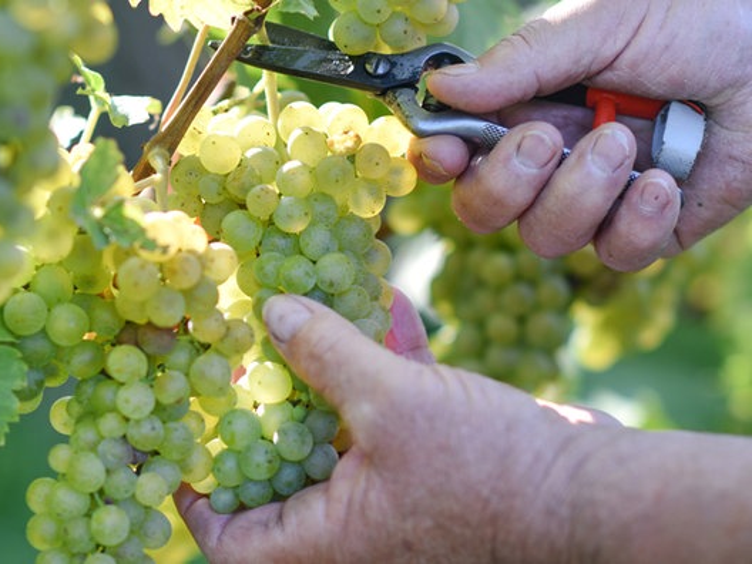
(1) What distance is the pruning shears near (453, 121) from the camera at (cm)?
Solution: About 64.9 centimetres.
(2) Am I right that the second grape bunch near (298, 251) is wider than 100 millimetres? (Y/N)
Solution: N
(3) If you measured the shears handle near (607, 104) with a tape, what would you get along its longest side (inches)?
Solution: Roughly 4.8 inches.
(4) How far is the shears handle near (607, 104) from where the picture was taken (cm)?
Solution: I'd say 68.7 centimetres.
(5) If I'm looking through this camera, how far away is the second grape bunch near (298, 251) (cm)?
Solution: Approximately 59.5 centimetres.
